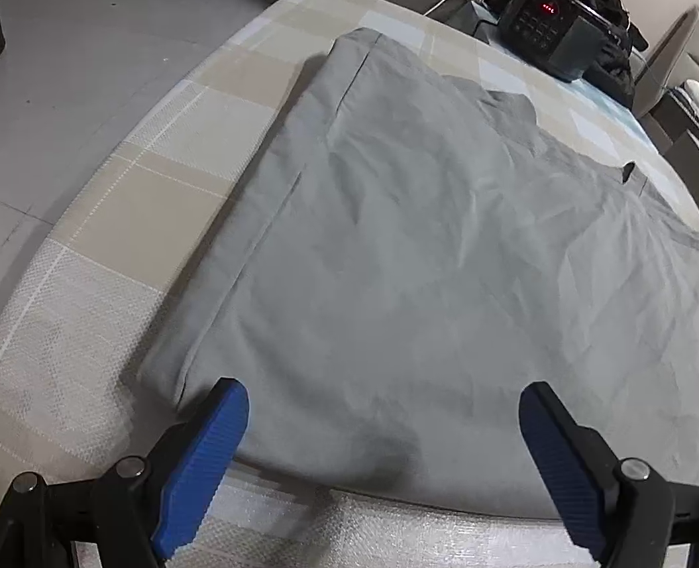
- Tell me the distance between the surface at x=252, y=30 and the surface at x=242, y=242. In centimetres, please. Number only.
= 27.6
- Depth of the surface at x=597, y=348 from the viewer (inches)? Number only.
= 8.6
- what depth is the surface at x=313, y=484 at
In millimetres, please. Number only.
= 144
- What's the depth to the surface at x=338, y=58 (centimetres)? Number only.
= 30.4
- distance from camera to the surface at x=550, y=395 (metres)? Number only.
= 0.097
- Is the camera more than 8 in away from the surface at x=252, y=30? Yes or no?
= Yes
